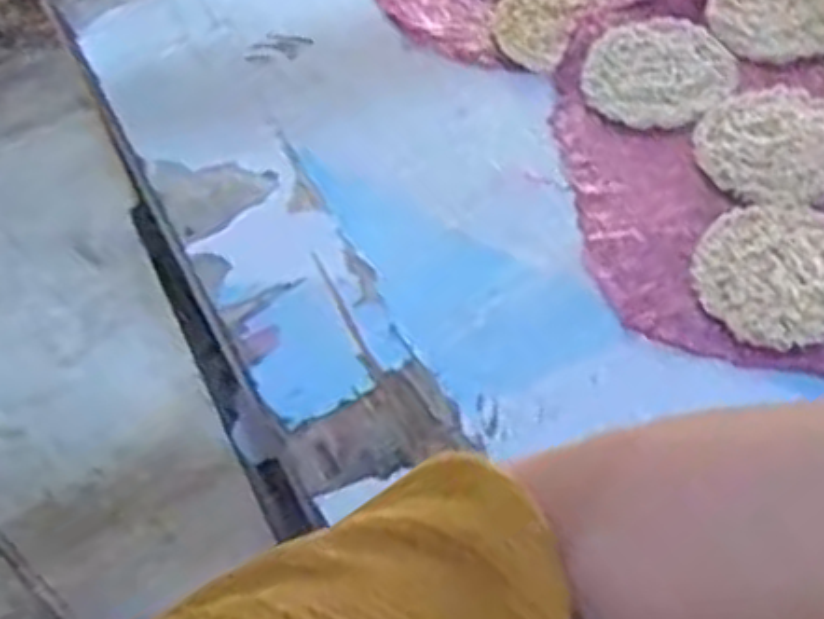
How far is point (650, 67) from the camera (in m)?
0.657
